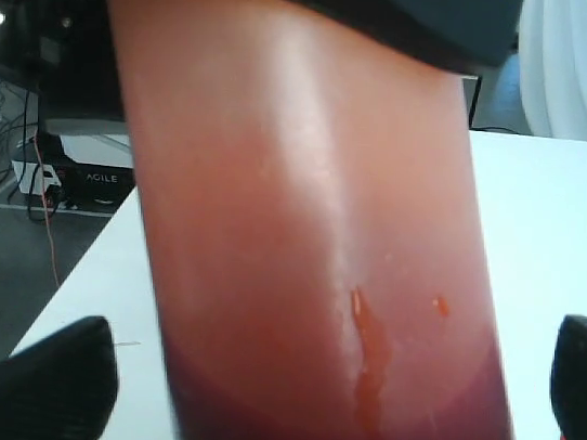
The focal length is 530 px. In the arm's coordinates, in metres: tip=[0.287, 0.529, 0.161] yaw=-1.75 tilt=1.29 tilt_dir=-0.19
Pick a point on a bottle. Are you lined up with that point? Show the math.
Bottle: pixel (302, 151)
Spot straight below the gripper: (332, 381)
Offset right in the image ~ -0.010 m
Offset up in the image ~ -0.007 m (as if seen from straight overhead; perspective puts the point's pixel above the landing spot)
Image right, in the arm's axes = (cos(yaw), sin(yaw)) = (cos(-1.75), sin(-1.75)) = (-0.178, -0.984)
Image up, in the arm's axes = (-sin(yaw), cos(yaw)) = (0.984, -0.178)
Move = offset right * image right + offset up * image up = -0.010 * (-0.178, -0.984) + (-0.007) * (0.984, -0.178) = (-0.005, 0.011) m
Target = tip + move = (0.287, 0.529) + (-0.005, 0.011) = (0.282, 0.540) m
Length of the move = sqrt((-0.005)**2 + 0.011**2) = 0.012 m
Lined up (within 0.02 m)? 0.012 < 0.02, so yes
